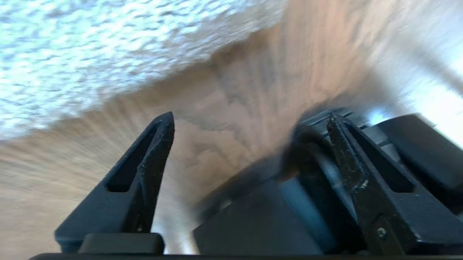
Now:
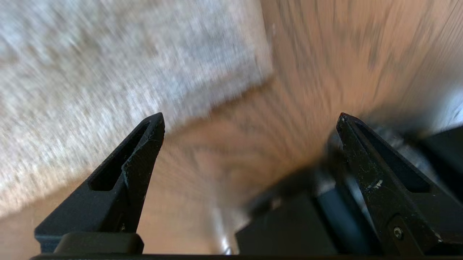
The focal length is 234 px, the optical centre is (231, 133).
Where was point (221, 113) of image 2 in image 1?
[215, 68]
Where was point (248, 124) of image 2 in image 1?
[235, 90]
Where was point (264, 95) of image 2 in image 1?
[260, 53]
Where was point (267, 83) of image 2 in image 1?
[267, 37]
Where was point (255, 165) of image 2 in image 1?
[228, 147]
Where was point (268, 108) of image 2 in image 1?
[259, 72]
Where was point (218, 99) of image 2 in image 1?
[215, 46]
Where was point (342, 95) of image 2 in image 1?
[321, 71]
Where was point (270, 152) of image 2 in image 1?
[246, 131]
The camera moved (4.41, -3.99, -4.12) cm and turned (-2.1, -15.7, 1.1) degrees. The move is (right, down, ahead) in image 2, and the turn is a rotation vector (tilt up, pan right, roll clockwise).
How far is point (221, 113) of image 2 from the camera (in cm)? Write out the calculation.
Same point in image 1: (215, 68)
Lens distortion: small
Corrected for the turn = (215, 68) rotated by (2.1, 15.7, -1.1) degrees = (279, 57)
Parallax in x = 279 - 221 = 58 px
Pixels from centre = 279 - 231 = 48 px
Depth = (focal length * move right - pixels from centre * move ahead) / parallax = (234 * 4.41 - 48 * (-4.12)) / 58 = (1031.94 - (-197.76)) / 58 = 1229.7 / 58 = 21.2 cm
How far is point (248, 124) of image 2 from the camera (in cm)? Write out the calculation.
Same point in image 1: (235, 90)
Lens distortion: small
Corrected for the turn = (235, 90) rotated by (2.1, 15.7, -1.1) degrees = (300, 78)
Parallax in x = 300 - 248 = 52 px
Pixels from centre = 300 - 231 = 69 px
Depth = (focal length * move right - pixels from centre * move ahead) / parallax = (234 * 4.41 - 69 * (-4.12)) / 52 = (1031.94 - (-284.28)) / 52 = 1316.22 / 52 = 25.3 cm
